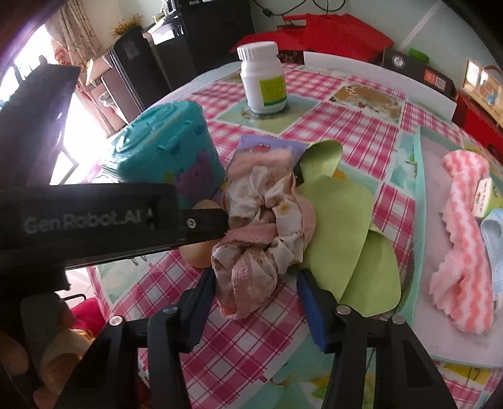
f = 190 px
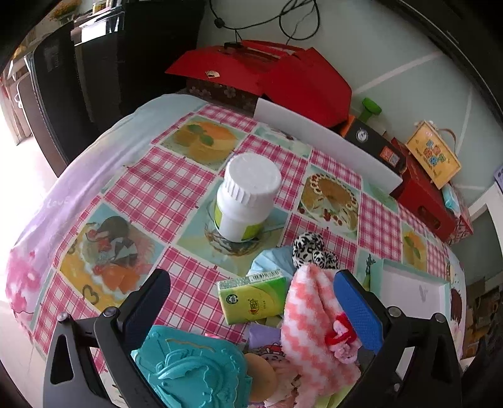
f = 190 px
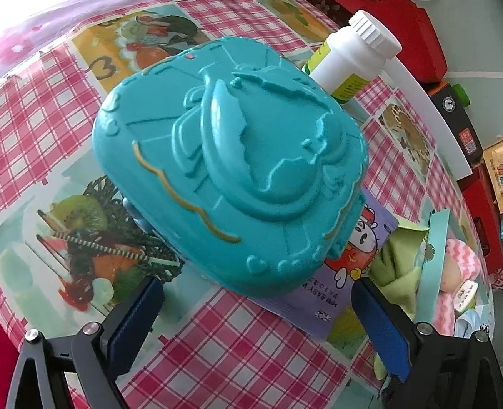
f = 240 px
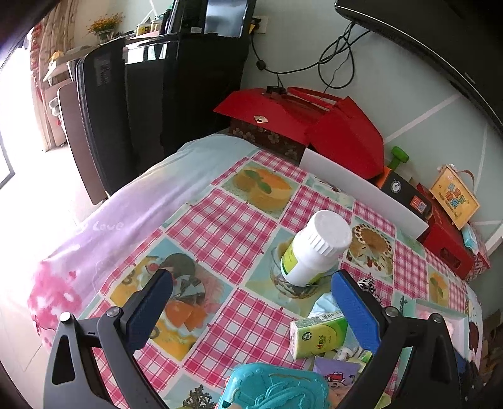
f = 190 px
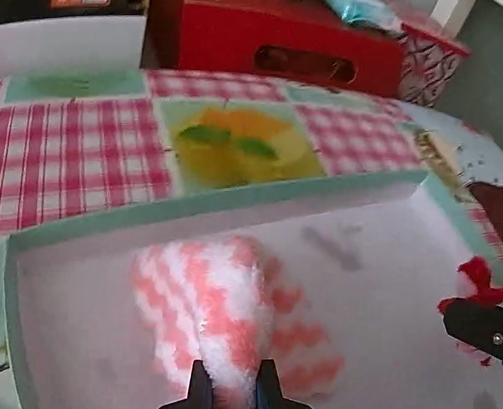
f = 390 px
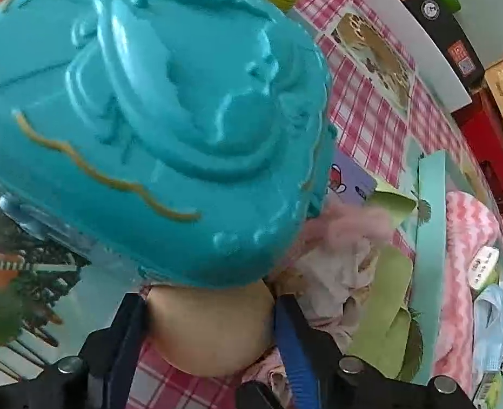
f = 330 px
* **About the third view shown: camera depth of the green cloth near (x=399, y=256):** 145 millimetres.
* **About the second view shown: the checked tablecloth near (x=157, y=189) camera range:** 243 millimetres.
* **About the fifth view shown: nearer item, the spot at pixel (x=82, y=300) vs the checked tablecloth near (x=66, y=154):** The spot at pixel (x=82, y=300).
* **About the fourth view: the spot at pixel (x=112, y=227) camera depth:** 235 millimetres.
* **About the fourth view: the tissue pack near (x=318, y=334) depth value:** 165 millimetres.
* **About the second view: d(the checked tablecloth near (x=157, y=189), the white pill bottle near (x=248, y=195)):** 155 millimetres.
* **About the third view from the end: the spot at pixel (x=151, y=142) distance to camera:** 612 millimetres.
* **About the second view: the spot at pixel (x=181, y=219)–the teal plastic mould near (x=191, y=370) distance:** 180 millimetres.
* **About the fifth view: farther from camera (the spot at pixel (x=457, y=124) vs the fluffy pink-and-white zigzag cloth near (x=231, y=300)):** The spot at pixel (x=457, y=124).
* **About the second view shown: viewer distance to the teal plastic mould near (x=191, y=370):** 90 millimetres.
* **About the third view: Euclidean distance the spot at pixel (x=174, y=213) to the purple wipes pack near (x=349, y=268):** 118 millimetres.
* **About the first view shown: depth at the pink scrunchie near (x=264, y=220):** 114 millimetres.
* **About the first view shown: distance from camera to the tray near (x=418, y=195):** 119 millimetres.
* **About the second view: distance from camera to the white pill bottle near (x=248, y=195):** 155 millimetres.
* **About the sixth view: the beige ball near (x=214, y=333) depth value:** 107 millimetres.
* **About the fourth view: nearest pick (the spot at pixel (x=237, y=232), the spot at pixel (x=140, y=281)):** The spot at pixel (x=140, y=281).
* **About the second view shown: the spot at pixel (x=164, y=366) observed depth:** 88 millimetres.
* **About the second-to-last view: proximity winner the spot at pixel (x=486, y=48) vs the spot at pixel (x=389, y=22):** The spot at pixel (x=389, y=22).
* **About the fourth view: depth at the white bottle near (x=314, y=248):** 187 millimetres.
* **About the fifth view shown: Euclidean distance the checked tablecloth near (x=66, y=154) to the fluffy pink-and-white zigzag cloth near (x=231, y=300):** 178 millimetres.
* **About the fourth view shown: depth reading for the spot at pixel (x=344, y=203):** 374 millimetres.
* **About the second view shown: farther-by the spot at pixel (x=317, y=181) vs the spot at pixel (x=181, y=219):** 87 millimetres.
